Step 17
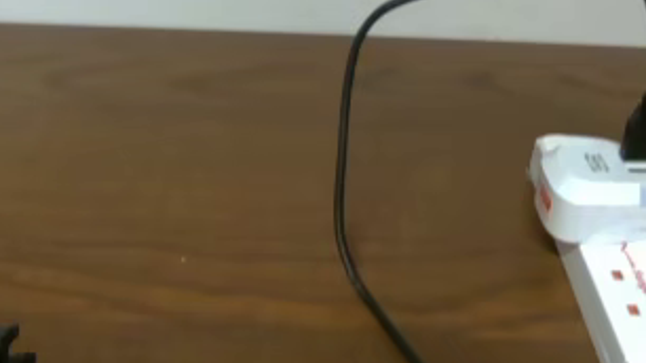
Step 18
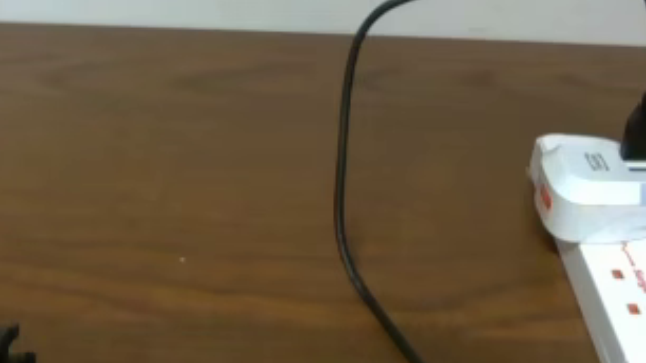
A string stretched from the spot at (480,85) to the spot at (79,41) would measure 33.7 centimeters.
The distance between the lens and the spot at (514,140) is 45.1 centimeters.
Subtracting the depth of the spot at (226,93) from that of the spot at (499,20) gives 9.0 centimeters.
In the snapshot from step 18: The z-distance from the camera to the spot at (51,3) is 60.5 centimeters.
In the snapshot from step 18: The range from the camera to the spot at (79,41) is 58.2 centimeters.
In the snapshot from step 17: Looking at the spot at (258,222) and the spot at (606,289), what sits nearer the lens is the spot at (606,289).
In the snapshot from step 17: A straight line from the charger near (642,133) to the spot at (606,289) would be 8.0 centimeters long.
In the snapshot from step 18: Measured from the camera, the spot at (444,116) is 47.5 centimeters away.
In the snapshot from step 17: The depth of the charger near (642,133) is 33.0 centimeters.
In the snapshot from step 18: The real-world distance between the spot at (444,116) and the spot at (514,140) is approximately 5.2 centimeters.
